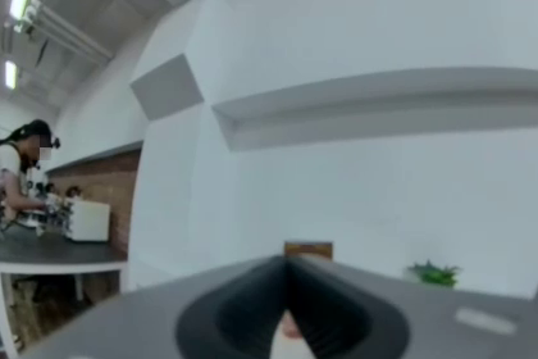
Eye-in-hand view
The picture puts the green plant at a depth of 419 mm.
